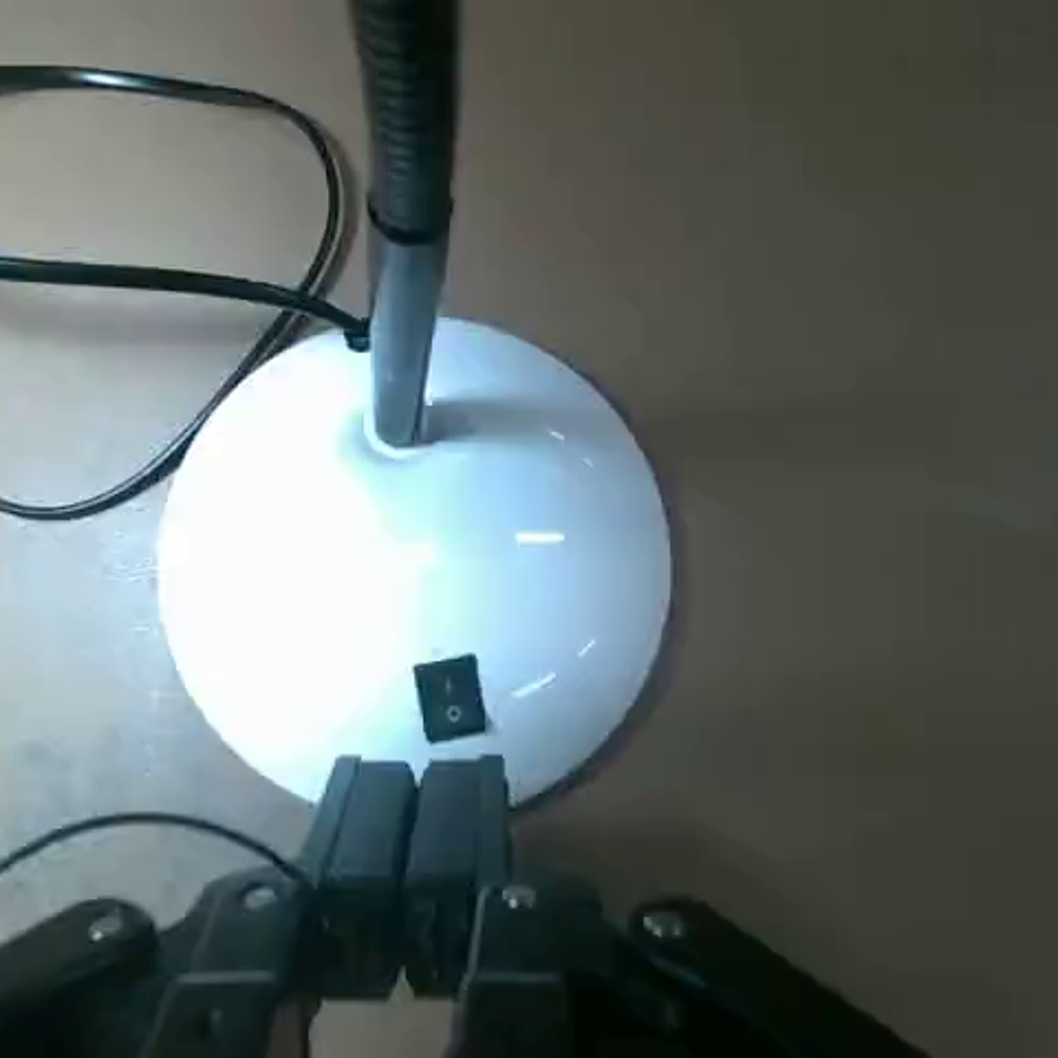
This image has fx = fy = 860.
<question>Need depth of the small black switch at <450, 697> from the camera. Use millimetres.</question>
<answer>roughly 210 mm</answer>
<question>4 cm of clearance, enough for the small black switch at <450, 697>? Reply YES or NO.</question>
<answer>YES</answer>
